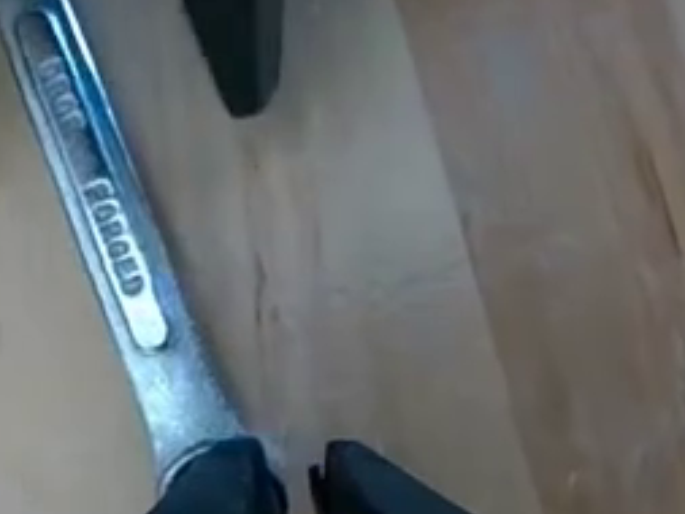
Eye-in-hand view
Q: How far is the spot at (144, 109) from where the picture was taken in centimeters? Number only.
A: 10.4
Q: Estimate how far the spot at (272, 142) lies from the spot at (274, 361) in the physical scene. Use centimeters. Number only.
A: 2.5
Q: depth from camera for the spot at (526, 269)
Use centimeters. Number only.
A: 9.7
Q: What's the camera's distance to the spot at (274, 361) in centimeters? Number only.
A: 9.9
Q: How far away from the viewer does the spot at (120, 390) sit in centimeters? Number only.
A: 10.2
